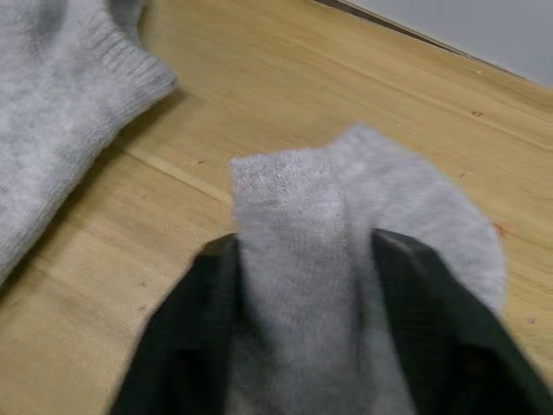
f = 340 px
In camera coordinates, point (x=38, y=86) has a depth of 0.12 m.
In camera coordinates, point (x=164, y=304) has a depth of 0.07 m.
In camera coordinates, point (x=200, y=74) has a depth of 0.14 m.
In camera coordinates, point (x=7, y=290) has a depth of 0.11 m.
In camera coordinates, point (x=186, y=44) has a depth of 0.15 m.
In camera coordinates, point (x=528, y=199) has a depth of 0.12 m.
